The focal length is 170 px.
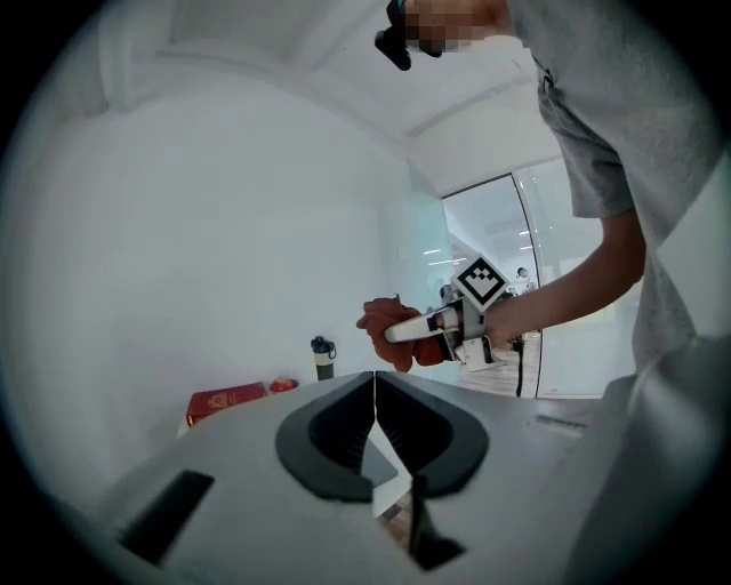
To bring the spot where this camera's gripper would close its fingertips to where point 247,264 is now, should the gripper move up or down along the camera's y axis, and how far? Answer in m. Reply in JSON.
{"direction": "up", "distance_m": 0.163}

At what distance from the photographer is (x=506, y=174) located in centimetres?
134.1

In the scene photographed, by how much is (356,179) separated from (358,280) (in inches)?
27.76

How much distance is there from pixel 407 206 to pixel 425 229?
307 mm

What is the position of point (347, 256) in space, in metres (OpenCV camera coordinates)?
(-0.112, -0.198, 0.962)

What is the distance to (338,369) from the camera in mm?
855

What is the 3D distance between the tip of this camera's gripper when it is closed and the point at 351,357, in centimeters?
86.6

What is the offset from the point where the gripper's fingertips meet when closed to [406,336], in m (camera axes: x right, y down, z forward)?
(0.046, 0.010, 0.123)

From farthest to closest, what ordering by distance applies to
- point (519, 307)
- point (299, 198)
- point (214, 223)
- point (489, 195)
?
point (489, 195) → point (299, 198) → point (214, 223) → point (519, 307)

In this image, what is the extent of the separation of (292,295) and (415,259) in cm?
104.3

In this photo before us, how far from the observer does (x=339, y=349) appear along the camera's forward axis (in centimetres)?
87.3

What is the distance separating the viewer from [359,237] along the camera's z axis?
40.69 inches

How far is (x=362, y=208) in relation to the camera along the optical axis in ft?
3.518

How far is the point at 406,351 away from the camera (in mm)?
240

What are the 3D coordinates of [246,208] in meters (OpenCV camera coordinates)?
(-0.524, -0.358, 0.612)

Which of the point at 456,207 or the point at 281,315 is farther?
the point at 456,207

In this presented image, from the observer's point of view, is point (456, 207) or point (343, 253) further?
point (456, 207)

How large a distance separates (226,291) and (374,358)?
0.849 m

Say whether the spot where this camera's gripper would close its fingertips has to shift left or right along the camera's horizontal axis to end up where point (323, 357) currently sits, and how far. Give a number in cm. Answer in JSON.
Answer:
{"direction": "left", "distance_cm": 18.8}

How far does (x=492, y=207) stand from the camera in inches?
68.30

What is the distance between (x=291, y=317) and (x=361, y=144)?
1.381 m

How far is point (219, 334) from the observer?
1.727 feet

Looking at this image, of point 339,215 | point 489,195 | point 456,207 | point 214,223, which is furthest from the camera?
point 456,207

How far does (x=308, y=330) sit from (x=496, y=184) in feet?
7.618

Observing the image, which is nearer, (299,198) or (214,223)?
(214,223)

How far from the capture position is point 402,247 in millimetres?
1322

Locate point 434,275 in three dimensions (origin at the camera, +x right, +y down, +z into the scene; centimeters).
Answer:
(66.0, -15.2, 162.8)
